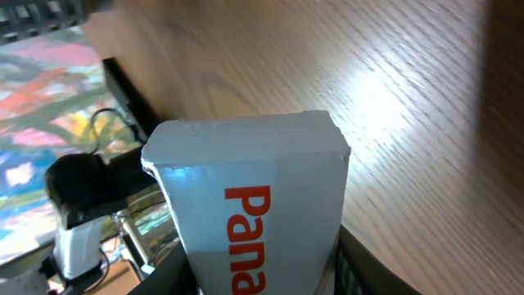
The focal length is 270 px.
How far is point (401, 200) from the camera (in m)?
0.161
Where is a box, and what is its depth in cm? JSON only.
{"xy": [250, 172], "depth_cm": 6.0}
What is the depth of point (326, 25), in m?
0.151
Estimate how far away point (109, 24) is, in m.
0.405
